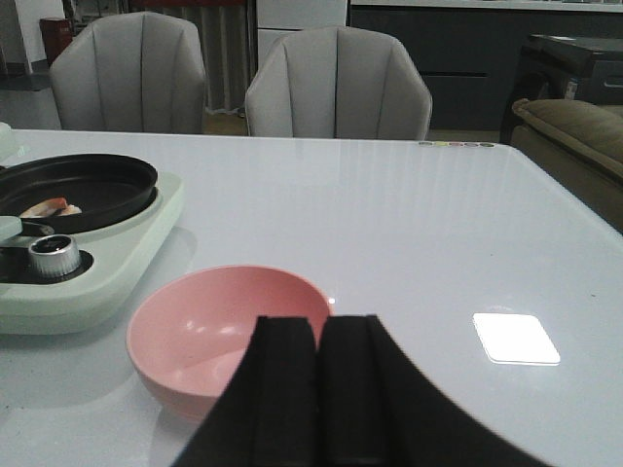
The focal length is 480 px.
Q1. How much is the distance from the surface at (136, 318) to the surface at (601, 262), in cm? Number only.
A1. 48.0

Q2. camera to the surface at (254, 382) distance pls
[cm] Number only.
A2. 8.5

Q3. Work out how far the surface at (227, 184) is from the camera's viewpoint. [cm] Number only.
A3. 69.6

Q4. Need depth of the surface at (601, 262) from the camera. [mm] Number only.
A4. 526

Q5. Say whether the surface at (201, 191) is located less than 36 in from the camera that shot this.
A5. yes

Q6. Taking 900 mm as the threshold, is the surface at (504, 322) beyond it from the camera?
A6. no

